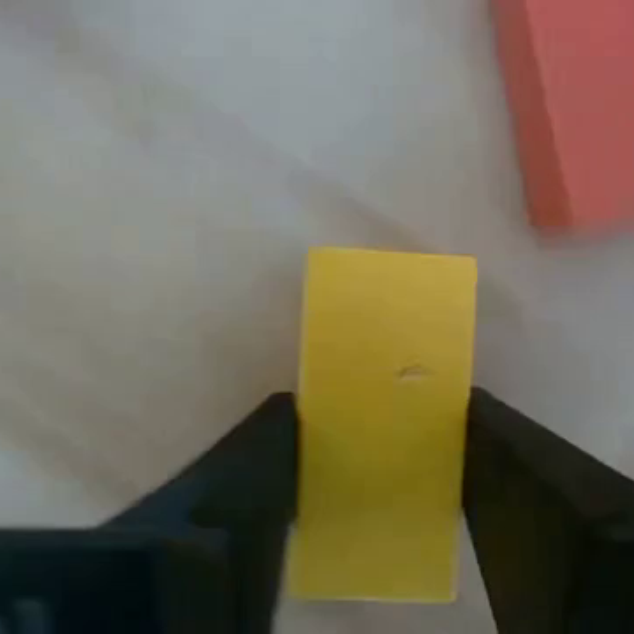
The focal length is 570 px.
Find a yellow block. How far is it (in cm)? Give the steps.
Pixel: (388, 324)
Edges: (371, 600), (392, 253)
Size in pixels = sqrt((392 - 371)**2 + (600 - 253)**2) = 348 px
Real size ~ 5.7 cm
Distance from the camera = focal length * real size / size in pixels = 570 * 5.7 / 348 = 9.3 cm
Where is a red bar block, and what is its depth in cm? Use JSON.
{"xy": [608, 78], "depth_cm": 9.6}
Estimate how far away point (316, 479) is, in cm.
9.3
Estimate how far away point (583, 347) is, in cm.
10.9
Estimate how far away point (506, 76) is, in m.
0.11
